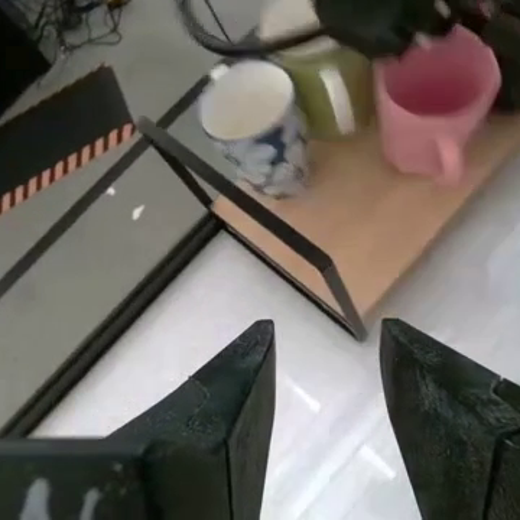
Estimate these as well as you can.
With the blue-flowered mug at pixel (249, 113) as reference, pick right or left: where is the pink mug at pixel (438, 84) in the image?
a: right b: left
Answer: a
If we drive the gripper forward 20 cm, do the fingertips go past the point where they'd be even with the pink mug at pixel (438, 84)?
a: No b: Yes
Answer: a
